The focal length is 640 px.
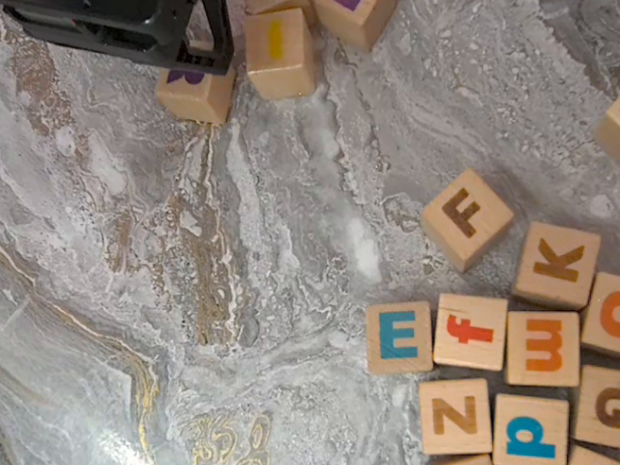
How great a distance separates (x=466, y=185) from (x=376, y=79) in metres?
0.08

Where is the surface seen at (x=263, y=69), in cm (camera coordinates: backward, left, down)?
(-32.5, 2.3, -7.3)

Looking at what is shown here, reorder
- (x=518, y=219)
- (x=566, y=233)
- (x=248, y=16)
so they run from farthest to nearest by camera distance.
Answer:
(x=248, y=16) > (x=518, y=219) > (x=566, y=233)

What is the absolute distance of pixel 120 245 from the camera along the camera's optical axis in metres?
0.35

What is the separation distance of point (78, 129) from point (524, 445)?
285mm

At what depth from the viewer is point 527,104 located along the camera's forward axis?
12.81 inches

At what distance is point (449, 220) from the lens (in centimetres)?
28.9

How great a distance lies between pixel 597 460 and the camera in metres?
0.26

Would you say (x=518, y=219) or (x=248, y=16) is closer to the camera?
(x=518, y=219)

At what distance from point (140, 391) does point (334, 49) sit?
0.651 ft

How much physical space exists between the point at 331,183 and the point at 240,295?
7.2 centimetres

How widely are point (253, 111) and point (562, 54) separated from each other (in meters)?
0.16

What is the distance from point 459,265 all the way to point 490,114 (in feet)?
0.25

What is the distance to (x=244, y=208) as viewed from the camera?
1.123ft

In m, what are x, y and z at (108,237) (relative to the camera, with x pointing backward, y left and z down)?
(-0.354, 0.112, 0.004)

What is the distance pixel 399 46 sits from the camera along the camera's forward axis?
346 mm

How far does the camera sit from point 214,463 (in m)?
0.32

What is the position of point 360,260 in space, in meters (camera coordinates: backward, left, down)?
(-0.324, -0.025, 0.014)

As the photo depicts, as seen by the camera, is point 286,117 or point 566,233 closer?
point 566,233

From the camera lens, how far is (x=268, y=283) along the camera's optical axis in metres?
0.33

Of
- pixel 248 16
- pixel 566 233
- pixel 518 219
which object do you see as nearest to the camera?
pixel 566 233

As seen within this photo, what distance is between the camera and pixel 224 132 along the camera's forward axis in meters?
0.35

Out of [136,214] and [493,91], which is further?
[136,214]
